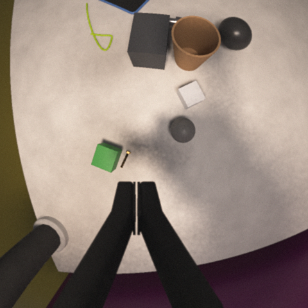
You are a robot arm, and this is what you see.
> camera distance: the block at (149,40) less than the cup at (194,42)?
yes
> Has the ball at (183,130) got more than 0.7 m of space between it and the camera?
no
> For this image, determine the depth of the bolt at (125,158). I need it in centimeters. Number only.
33.9
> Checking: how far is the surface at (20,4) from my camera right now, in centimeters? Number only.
30.6
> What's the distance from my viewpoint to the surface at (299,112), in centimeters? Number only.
32.3
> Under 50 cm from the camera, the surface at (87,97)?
yes
